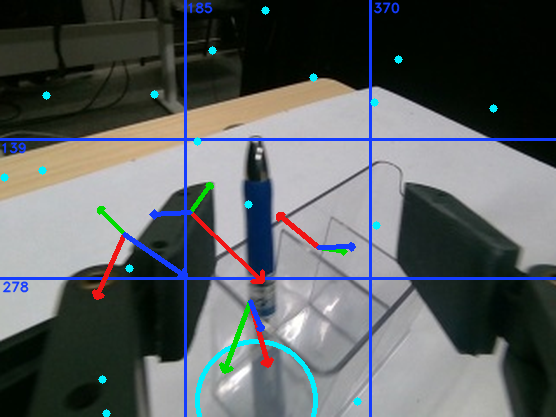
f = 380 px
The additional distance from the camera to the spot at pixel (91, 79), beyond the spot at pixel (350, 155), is 152.6 cm.
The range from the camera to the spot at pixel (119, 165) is 35.4 cm.
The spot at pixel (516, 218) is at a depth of 36.2 cm.
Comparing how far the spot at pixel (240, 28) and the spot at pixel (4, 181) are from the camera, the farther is the spot at pixel (240, 28).
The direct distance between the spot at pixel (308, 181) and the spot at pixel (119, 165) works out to 17.9 cm.
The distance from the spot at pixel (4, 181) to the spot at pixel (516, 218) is 48.6 cm.
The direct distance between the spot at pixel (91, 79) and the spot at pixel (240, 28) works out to 83.9 cm.
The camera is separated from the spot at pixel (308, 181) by 36.8 cm.
